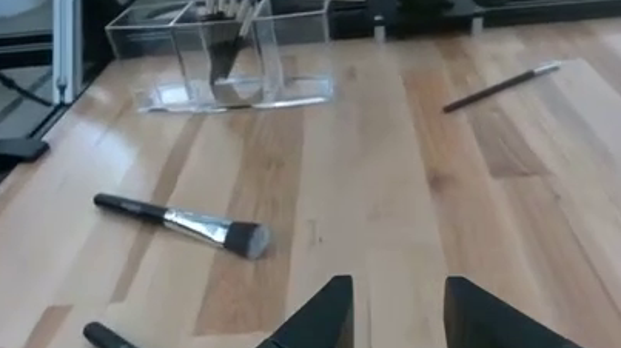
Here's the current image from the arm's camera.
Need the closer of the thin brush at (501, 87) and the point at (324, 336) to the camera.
The point at (324, 336)

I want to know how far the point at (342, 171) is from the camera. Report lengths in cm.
35.4 centimetres

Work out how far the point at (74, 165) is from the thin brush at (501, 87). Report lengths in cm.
35.6 centimetres

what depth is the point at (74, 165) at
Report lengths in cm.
40.5 centimetres

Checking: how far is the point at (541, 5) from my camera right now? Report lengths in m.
0.547 metres

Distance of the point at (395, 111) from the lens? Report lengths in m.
0.417 metres

